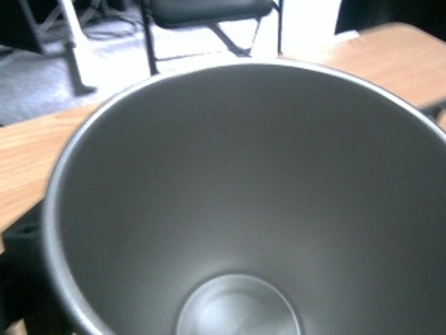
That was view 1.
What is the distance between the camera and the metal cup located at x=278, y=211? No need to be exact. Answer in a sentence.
Its depth is about 4 inches.
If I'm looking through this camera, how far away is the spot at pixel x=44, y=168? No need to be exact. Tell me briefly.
Somewhere near 11 inches.
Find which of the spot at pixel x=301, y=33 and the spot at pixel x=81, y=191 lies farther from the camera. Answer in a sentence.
The spot at pixel x=301, y=33 is the more distant one.
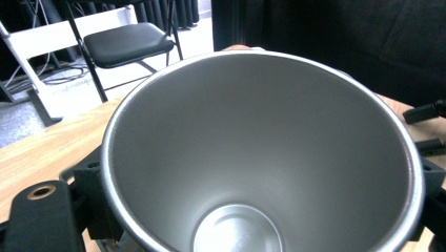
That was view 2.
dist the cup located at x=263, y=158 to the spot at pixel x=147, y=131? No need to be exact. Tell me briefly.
Straight line: 2 inches.
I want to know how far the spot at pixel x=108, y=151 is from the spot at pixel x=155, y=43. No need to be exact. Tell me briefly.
Best guess: 43 inches.
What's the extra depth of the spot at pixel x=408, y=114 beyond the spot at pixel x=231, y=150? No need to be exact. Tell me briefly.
Looks like 10 inches.
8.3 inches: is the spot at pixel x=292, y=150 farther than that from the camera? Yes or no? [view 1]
No
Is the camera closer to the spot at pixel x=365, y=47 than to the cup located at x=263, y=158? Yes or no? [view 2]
No
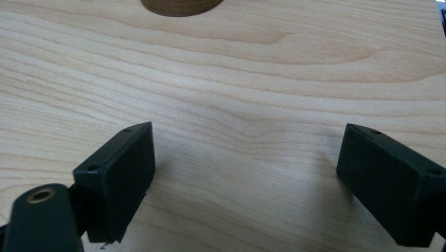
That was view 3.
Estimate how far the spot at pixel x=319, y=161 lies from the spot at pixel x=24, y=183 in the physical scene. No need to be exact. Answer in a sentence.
I'd say 5 inches.
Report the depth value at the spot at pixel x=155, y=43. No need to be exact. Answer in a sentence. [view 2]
It's about 41 inches away.
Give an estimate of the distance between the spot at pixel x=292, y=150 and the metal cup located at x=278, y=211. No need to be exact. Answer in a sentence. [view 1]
The distance is about 1 inch.
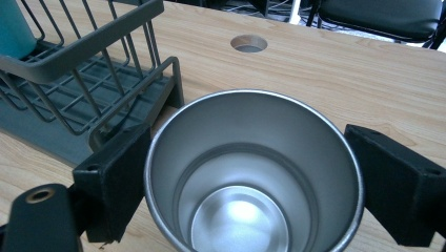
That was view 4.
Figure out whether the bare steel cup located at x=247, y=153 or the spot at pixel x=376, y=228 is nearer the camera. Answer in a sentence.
It looks like the bare steel cup located at x=247, y=153 is nearer.
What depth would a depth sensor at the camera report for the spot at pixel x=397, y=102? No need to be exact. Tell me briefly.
Depth: 9 inches.
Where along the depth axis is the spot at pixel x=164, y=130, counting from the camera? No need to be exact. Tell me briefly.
Looks like 3 inches.
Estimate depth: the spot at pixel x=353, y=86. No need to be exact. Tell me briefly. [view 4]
Close to 10 inches.
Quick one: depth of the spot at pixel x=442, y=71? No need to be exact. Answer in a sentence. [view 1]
The camera is 15 inches from the spot at pixel x=442, y=71.
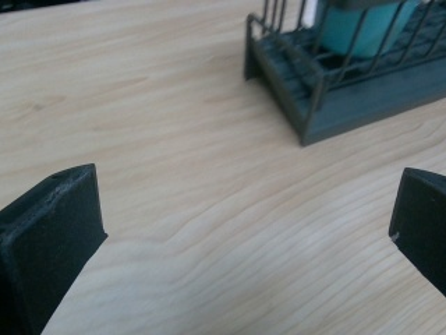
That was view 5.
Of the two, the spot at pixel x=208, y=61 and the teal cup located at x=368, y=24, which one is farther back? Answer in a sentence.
That would be the spot at pixel x=208, y=61.
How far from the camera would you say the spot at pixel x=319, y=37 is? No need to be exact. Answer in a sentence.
Its depth is about 8 inches.
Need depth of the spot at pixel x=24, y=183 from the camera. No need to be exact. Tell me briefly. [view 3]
Roughly 4 inches from the viewpoint.
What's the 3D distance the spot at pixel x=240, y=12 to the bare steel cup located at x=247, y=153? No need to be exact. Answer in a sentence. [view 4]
The distance is about 77 inches.
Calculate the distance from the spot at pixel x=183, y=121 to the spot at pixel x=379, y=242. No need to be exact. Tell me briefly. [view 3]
Straight line: 4 inches.
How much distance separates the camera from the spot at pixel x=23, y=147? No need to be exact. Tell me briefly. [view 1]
Around 12 inches.
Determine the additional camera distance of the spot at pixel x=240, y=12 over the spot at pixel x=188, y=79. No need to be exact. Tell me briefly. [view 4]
Approximately 62 inches.
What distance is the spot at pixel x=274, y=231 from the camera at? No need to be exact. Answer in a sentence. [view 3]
It's 4 inches away.
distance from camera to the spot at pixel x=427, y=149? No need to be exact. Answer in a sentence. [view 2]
It's about 12 inches away.
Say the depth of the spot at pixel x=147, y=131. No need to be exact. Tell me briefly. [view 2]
Estimated at 3 inches.
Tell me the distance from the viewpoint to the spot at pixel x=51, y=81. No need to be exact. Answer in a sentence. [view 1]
I'd estimate 57 inches.
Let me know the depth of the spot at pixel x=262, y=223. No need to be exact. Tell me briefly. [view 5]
Roughly 7 inches.
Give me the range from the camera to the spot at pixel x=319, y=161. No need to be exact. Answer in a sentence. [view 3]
It's about 4 inches away.
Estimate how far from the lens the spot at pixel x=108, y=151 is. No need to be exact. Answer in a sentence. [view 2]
That's 2 inches.
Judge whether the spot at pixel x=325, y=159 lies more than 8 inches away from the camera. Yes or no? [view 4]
No
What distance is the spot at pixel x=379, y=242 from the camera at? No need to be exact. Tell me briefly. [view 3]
Maybe 3 inches.
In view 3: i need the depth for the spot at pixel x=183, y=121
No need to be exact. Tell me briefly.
Somewhere near 4 inches.
